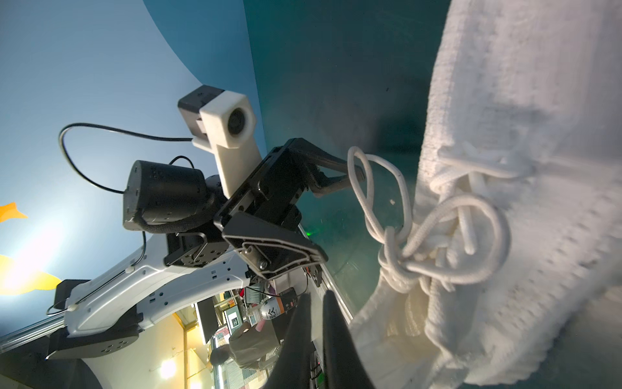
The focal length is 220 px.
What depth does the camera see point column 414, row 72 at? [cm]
15.3 cm
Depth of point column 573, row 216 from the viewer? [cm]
7.9 cm
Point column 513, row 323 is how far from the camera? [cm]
10.5 cm
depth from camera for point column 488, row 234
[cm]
9.5 cm
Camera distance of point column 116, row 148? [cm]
53.8 cm
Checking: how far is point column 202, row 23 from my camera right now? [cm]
49.8 cm
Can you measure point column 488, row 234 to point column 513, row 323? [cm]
4.8 cm
